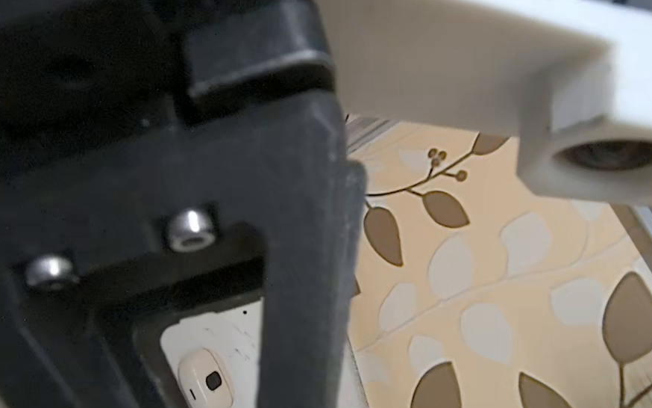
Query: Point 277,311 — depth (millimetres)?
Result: 71 millimetres
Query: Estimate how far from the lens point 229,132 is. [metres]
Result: 0.071 metres
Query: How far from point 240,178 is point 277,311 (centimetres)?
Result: 1.8 centimetres
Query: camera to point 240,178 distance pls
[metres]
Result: 0.071 metres
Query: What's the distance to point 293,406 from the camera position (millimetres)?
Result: 70 millimetres
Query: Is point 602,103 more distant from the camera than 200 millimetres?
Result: No
